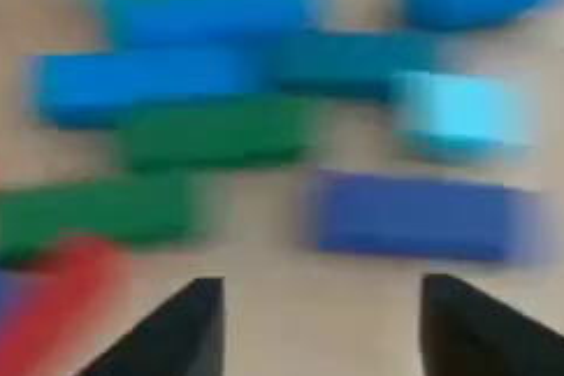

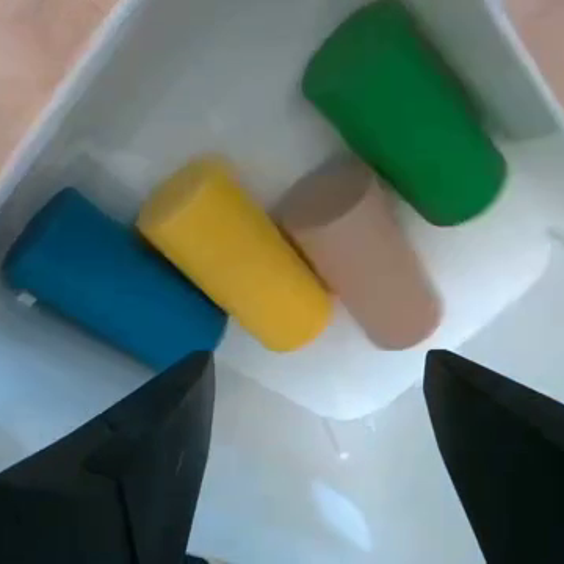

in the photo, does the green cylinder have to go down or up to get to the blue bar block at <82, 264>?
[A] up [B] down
[B] down

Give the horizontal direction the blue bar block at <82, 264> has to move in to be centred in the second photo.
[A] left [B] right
[B] right

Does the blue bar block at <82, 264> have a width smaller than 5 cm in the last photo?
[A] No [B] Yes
[B] Yes

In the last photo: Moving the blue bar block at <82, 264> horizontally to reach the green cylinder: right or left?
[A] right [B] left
[A] right

